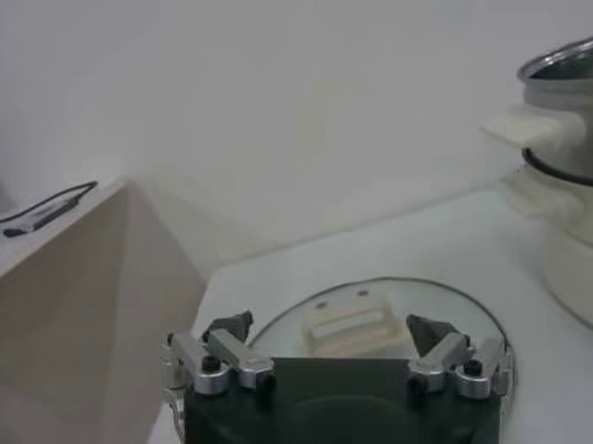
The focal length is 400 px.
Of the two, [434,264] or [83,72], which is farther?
[83,72]

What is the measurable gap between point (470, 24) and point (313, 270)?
0.420 meters

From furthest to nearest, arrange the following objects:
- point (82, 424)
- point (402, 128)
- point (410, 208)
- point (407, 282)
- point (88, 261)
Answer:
point (82, 424) → point (88, 261) → point (410, 208) → point (402, 128) → point (407, 282)

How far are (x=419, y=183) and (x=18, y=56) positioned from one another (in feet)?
2.080

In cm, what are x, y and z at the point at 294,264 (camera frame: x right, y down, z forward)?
(-0.3, 6.7, 62.6)

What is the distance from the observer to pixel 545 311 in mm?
371

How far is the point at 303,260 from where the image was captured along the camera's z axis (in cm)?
62.7

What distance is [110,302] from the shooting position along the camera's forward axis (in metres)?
0.745

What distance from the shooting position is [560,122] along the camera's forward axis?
0.861ft

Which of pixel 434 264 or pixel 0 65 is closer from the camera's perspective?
pixel 434 264

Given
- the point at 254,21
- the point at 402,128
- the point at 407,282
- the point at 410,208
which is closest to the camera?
the point at 407,282

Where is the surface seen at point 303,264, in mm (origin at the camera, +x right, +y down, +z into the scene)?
(12, 66, 615)

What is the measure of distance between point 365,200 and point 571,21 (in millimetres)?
394

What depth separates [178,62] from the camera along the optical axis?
589 millimetres

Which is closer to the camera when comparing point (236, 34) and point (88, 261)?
point (236, 34)

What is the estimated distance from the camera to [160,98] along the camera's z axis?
2.002ft

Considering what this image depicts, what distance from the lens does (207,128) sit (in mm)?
625

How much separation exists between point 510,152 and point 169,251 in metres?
0.597

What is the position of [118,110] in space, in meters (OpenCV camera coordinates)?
(-0.270, -0.170, 0.618)

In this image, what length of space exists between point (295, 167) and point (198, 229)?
0.200m

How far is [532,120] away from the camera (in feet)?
0.934

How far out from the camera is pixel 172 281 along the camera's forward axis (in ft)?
2.389

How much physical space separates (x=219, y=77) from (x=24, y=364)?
2.229 ft
